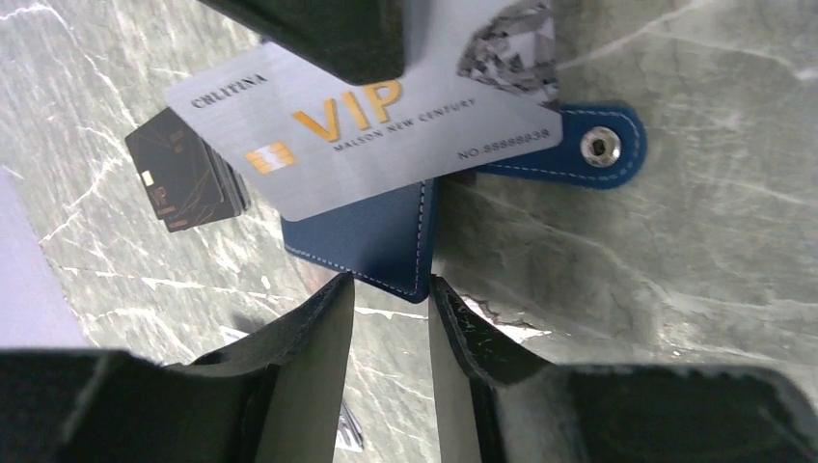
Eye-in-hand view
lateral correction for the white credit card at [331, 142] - Left
